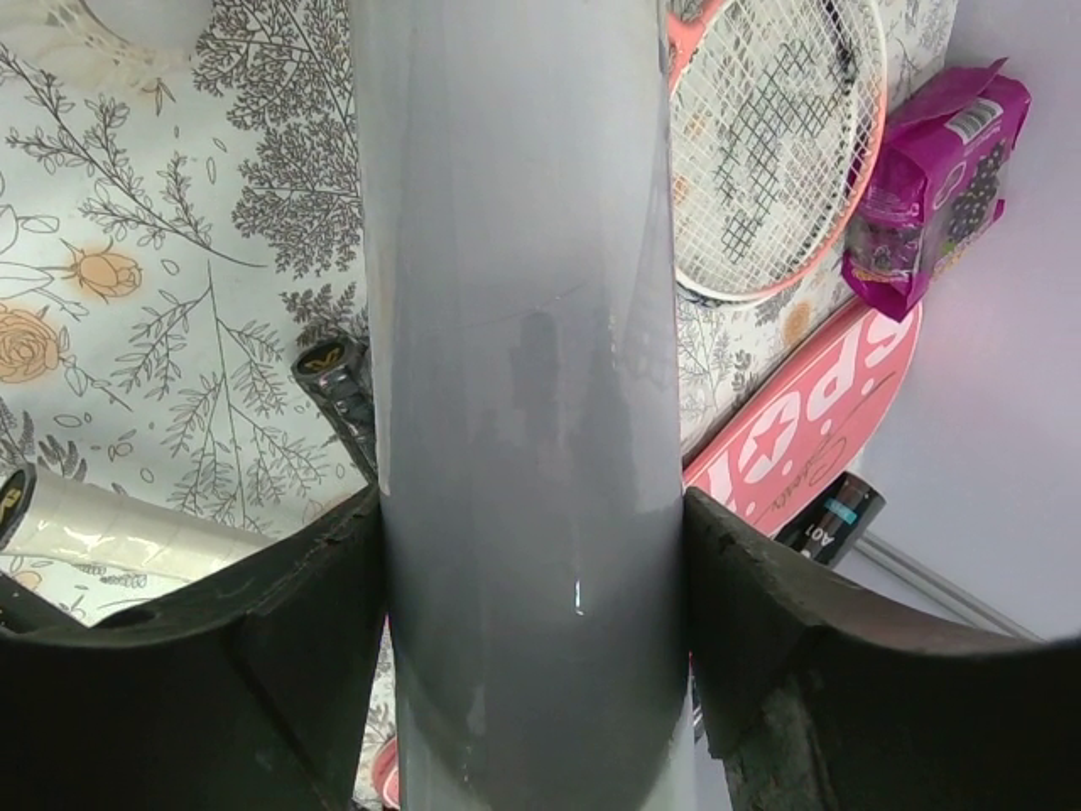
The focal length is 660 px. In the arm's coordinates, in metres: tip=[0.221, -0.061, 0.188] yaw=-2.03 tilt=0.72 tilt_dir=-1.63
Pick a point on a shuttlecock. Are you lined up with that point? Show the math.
Shuttlecock: at (103, 46)
Going straight down, the gripper lands at: (534, 497)
Offset right in the picture ≈ -0.030 m
Offset up in the picture ≈ 0.077 m
Picture right, in the arm's axes = (cos(yaw), sin(yaw)) = (cos(-2.03), sin(-2.03)) = (-0.443, -0.896)
Picture up, in the arm's axes = (-sin(yaw), cos(yaw)) = (0.896, -0.443)
Move = offset right × picture right + offset up × picture up = -0.030 × (-0.443, -0.896) + 0.077 × (0.896, -0.443) = (0.082, -0.007) m
Target = tip + move = (0.221, -0.061) + (0.082, -0.007) = (0.303, -0.068) m
Distance to move = √(0.082² + (-0.007)²) = 0.082 m
Lined up (within 0.02 m)? 0.082 ≥ 0.02, so no
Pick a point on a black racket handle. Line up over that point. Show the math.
Black racket handle: at (331, 370)
Going straight down, the gripper lands at: (534, 497)
Offset right in the picture ≈ 0.014 m, after correcting for the viewing angle (in raw pixels, the point is left of the landing spot)
Offset up in the picture ≈ -0.047 m, after correcting for the viewing angle (in raw pixels, the point is above the landing spot)
Picture right, in the arm's axes = (cos(yaw), sin(yaw)) = (cos(-2.03), sin(-2.03)) = (-0.443, -0.896)
Picture up, in the arm's axes = (-sin(yaw), cos(yaw)) = (0.896, -0.443)
Move = offset right × picture right + offset up × picture up = 0.014 × (-0.443, -0.896) + (-0.047) × (0.896, -0.443) = (-0.048, 0.008) m
Target = tip + move = (0.221, -0.061) + (-0.048, 0.008) = (0.173, -0.053) m
Distance to move = √((-0.048)² + 0.008²) = 0.049 m
Lined up before moving (within 0.02 m)? 0.049 ≥ 0.02, so no
